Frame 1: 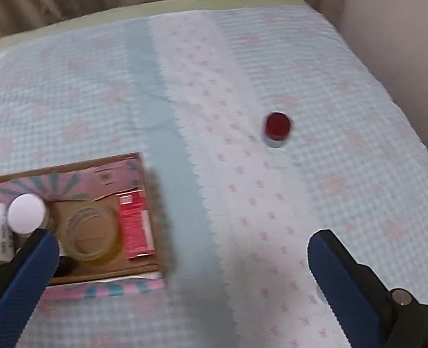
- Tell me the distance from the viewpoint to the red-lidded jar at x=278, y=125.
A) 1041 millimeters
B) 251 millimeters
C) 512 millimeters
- C
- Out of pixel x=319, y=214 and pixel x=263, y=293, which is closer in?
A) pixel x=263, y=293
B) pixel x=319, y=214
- A
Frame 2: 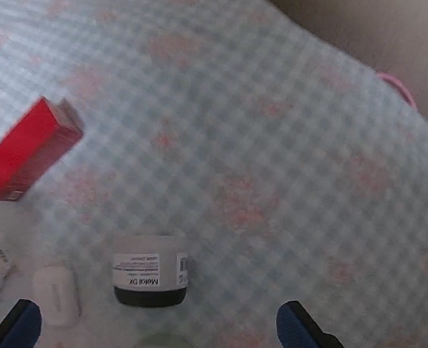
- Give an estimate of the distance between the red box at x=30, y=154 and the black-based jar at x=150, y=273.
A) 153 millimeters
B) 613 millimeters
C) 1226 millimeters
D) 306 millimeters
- A
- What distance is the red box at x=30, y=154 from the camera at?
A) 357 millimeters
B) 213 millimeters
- B
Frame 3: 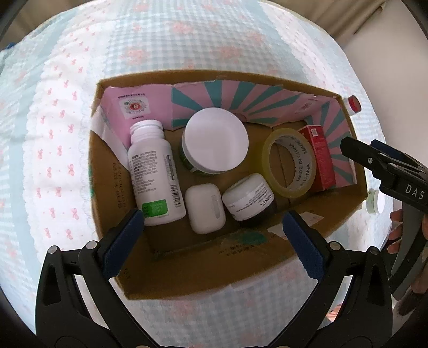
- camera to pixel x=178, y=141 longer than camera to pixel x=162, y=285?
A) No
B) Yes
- B
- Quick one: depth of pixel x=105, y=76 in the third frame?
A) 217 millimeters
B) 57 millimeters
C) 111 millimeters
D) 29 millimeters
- A
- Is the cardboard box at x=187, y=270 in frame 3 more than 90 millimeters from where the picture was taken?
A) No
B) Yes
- B
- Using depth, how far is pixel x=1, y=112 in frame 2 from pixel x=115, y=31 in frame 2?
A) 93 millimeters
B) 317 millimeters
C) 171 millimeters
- C
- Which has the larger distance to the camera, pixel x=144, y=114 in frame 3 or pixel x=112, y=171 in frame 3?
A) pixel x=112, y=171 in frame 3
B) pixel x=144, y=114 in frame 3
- B
